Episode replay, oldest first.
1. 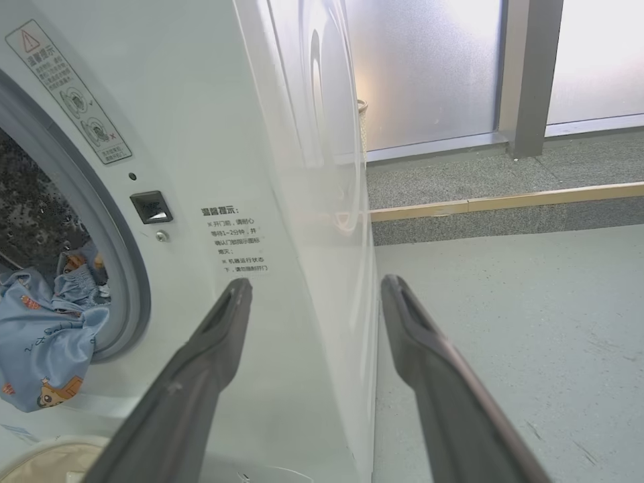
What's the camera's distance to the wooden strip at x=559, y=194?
82.5 cm

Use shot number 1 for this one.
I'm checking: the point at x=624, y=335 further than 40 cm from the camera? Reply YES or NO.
YES

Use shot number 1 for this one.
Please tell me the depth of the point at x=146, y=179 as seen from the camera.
20.9 cm

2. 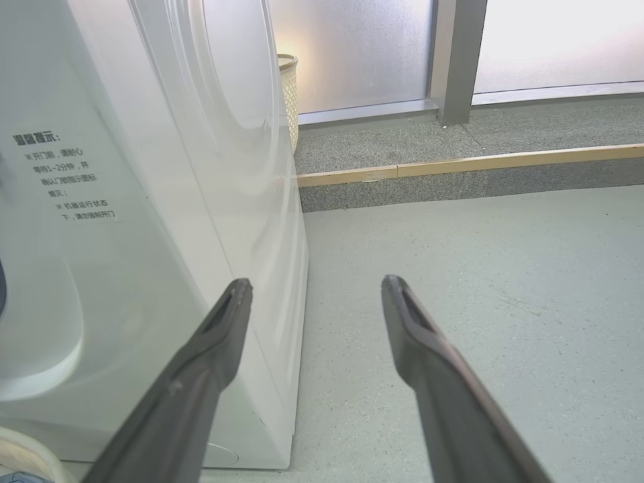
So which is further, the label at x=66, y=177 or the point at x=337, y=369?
the point at x=337, y=369

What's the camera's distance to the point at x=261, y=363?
34.3 cm

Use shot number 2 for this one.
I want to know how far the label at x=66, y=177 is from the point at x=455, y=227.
82.5 cm

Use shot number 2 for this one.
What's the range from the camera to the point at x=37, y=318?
26.1 cm

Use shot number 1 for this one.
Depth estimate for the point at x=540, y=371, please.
57.7 cm

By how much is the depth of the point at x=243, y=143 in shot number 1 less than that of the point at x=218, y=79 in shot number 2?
9.4 cm

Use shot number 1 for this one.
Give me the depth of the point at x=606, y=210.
82.2 cm

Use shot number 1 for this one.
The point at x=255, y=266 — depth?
21.1 cm

